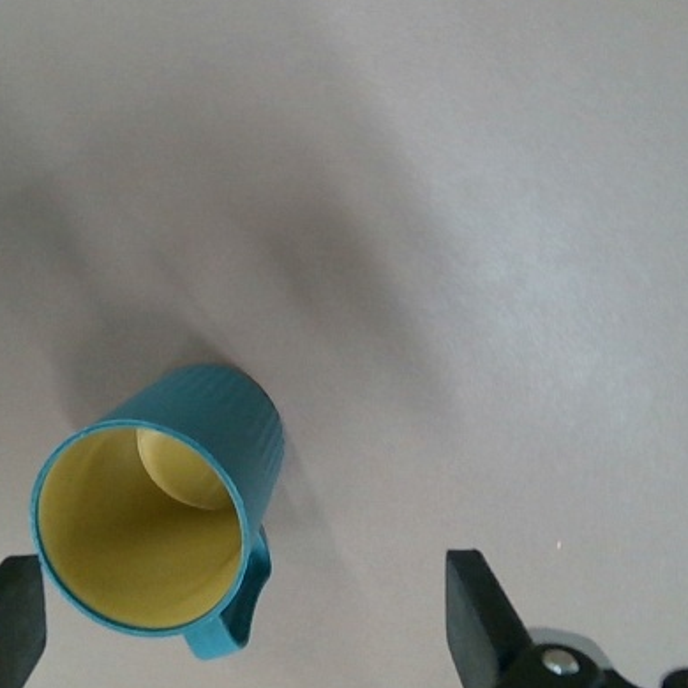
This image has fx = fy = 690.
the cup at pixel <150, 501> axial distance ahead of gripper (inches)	5.9
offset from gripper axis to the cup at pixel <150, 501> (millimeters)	52 to the left; 44 down
